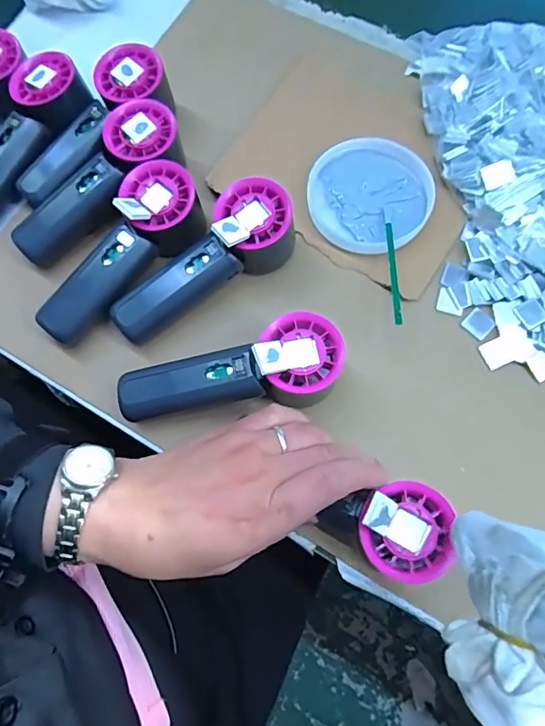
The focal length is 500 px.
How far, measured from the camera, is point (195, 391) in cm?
34.2

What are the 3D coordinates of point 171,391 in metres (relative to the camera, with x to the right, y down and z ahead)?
(-0.069, 0.020, 0.343)

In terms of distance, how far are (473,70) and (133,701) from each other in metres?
0.548

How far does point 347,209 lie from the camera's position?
0.417 meters

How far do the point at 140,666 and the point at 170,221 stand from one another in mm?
306

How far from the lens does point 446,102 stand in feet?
1.422

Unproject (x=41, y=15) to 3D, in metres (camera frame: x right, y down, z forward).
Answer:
(-0.234, -0.351, 0.504)

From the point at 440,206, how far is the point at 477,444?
0.198m

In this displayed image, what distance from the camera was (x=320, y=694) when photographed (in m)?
0.949

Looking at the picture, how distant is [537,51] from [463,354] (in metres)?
0.287

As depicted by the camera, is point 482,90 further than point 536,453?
Yes

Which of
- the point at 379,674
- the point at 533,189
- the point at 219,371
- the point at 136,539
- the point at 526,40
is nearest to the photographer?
the point at 136,539

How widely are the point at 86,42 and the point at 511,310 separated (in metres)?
0.480

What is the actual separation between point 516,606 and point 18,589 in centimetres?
26.2

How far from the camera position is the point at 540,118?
40.5 cm

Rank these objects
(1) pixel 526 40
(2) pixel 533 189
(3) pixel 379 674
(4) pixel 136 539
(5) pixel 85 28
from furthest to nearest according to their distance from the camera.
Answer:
(3) pixel 379 674
(5) pixel 85 28
(1) pixel 526 40
(2) pixel 533 189
(4) pixel 136 539

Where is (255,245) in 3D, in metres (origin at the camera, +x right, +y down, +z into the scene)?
(-0.012, -0.085, 0.359)

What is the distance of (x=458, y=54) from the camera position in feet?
1.476

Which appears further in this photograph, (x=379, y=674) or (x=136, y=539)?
(x=379, y=674)

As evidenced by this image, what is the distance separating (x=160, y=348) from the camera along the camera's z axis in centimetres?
39.3

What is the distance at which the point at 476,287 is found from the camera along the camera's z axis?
39.2 centimetres

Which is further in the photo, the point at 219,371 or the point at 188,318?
the point at 188,318

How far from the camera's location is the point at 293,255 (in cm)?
40.9
